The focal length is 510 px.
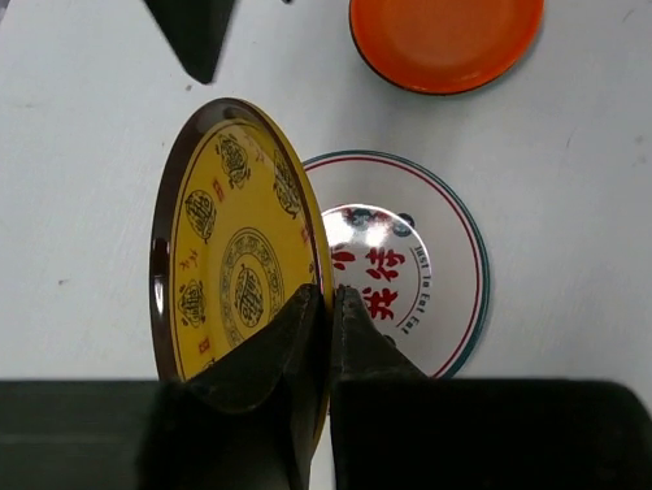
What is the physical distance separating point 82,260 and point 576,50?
1.488ft

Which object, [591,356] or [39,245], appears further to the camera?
[39,245]

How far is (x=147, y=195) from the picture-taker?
0.45 m

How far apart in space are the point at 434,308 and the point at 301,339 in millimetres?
297

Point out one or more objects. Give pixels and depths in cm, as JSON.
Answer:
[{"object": "small yellow-brown plate", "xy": [234, 250], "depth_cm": 19.3}]

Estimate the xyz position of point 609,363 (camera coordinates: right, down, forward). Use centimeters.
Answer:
(21.0, 8.7, 36.6)

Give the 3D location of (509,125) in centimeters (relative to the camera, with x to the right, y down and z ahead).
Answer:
(14.7, -9.6, 40.1)

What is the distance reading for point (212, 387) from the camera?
77 millimetres

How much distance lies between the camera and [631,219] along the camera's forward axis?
375mm

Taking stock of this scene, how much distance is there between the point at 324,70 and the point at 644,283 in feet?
1.00

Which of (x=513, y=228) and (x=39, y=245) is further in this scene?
(x=39, y=245)

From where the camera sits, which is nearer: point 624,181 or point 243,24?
point 624,181

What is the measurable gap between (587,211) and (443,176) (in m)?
0.11

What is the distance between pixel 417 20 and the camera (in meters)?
0.42

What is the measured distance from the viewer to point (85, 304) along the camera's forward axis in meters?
0.45

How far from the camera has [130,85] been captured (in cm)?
47.0

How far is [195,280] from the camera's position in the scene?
0.21 metres

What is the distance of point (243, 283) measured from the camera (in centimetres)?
19.1
